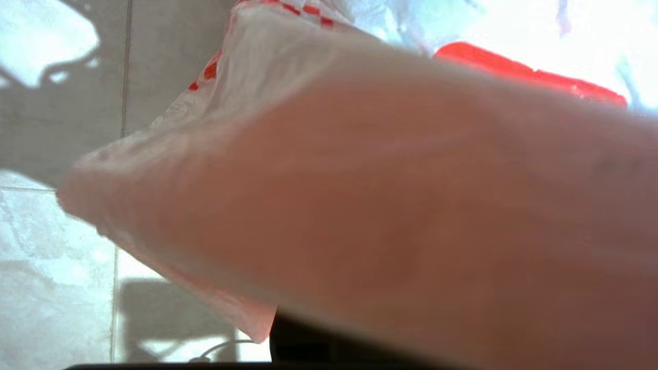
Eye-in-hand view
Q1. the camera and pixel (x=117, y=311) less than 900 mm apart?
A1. Yes.

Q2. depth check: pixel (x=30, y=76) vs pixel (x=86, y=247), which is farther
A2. Probably pixel (x=86, y=247).

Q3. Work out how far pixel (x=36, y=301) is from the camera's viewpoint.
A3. 359 mm or so.

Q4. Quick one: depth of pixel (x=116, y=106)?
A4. Close to 309 mm.

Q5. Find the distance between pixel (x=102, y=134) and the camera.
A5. Somewhere near 315 mm.

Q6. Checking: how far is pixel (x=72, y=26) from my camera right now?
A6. Looks like 275 mm.

